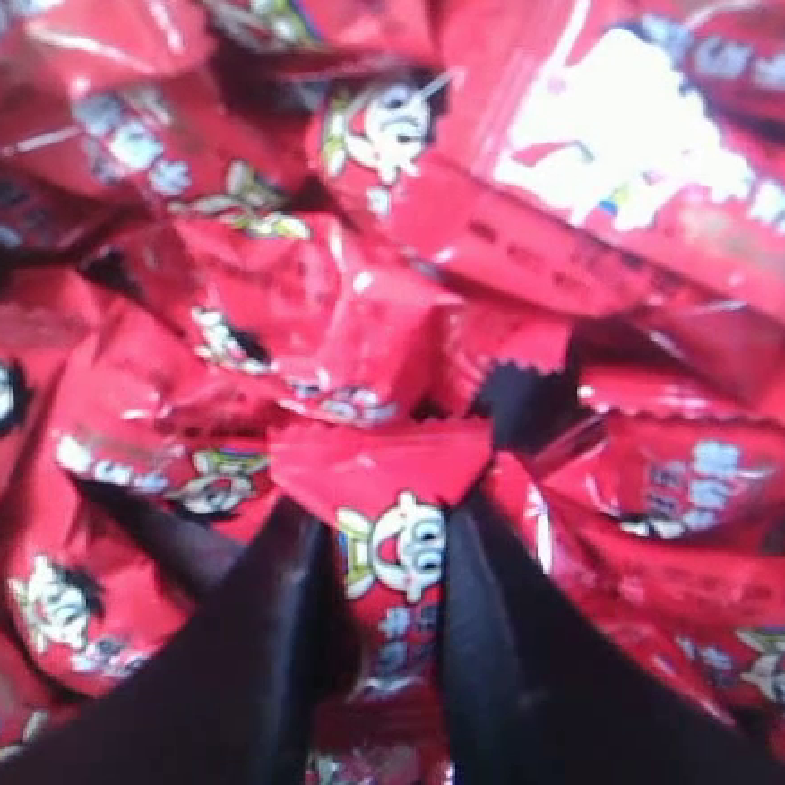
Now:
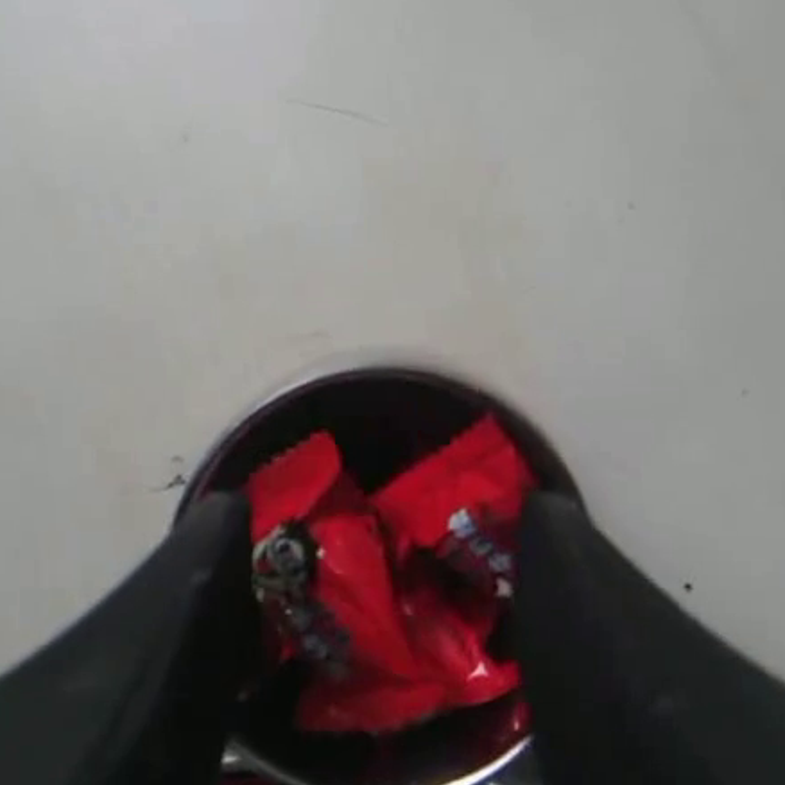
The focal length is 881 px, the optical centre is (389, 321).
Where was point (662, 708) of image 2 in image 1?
on the gripper
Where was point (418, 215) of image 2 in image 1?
out of view
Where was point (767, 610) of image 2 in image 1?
out of view
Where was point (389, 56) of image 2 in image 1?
out of view
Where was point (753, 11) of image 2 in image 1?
out of view
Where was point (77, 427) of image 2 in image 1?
out of view
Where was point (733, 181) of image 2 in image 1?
out of view
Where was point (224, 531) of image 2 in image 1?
on the gripper
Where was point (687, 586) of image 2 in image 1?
out of view
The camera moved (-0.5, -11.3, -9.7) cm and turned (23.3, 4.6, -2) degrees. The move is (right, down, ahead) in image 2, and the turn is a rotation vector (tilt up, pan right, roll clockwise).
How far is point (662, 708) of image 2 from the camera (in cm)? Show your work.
Match in image 1: it moves with the camera, so can't triangulate
Estimated depth ≈ 7.0 cm
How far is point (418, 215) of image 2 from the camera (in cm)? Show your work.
Match in image 1: out of view, so can't triangulate
Estimated depth ≈ 21.9 cm
